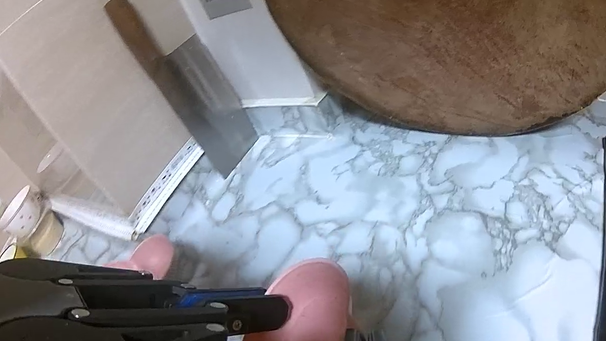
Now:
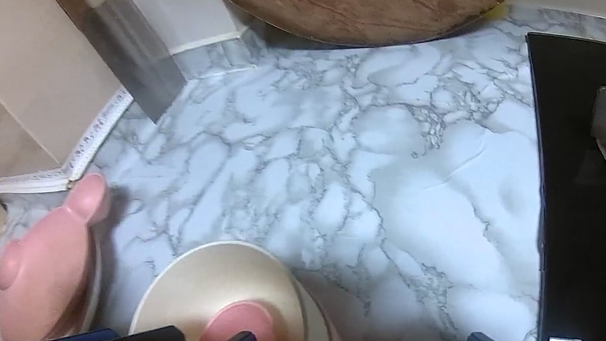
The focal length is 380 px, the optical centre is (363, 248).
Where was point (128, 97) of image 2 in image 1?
[198, 150]
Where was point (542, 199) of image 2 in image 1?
[595, 338]
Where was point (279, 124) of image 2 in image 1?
[353, 213]
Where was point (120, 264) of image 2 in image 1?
hidden
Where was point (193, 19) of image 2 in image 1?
[269, 77]
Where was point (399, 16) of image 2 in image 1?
[481, 110]
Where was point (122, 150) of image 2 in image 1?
[189, 204]
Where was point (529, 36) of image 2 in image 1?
out of view
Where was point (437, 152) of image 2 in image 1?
[505, 275]
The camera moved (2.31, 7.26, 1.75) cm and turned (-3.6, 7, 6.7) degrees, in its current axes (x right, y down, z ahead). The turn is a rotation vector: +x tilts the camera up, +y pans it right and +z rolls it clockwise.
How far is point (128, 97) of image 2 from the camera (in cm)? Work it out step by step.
Match in image 1: (198, 150)
Lens distortion: too large to triangulate
Depth by eye ~ 41.1 cm
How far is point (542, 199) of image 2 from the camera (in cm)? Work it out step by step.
Match in image 1: (595, 338)
Lens distortion: too large to triangulate
Depth by eye ~ 26.4 cm
